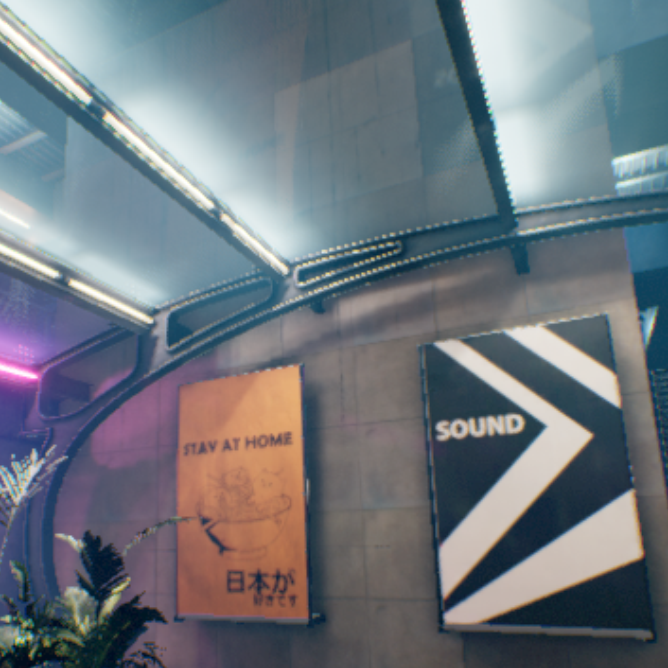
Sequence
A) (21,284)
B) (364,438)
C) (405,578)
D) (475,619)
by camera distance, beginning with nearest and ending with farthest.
(475,619), (405,578), (364,438), (21,284)

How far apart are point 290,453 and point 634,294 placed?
22687mm

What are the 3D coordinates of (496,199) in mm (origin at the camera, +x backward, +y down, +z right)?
(-8392, -1655, 2046)

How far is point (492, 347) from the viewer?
378 inches

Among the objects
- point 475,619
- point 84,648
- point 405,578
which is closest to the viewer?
point 84,648

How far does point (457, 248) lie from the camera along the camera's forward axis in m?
9.52

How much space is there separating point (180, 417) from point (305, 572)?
3865mm

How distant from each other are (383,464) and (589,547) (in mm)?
3488

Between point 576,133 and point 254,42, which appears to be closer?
point 576,133

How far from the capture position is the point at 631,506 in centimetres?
827

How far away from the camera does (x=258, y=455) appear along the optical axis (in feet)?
34.5

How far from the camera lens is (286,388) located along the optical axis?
10699mm

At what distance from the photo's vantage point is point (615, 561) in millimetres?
8121

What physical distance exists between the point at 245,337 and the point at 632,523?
7.53m

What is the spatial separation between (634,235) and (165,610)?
24470 millimetres

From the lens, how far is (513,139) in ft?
37.7

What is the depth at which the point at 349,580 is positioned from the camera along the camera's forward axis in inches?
398

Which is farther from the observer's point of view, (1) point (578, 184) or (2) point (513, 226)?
(1) point (578, 184)

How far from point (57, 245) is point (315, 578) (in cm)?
1632

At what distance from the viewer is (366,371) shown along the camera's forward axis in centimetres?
1118

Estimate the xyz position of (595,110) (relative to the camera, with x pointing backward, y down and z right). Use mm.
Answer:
(-11100, -3563, 4224)

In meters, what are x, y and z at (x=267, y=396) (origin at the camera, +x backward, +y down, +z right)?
(-10.80, 1.18, -1.23)

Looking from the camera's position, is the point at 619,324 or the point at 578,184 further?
the point at 578,184
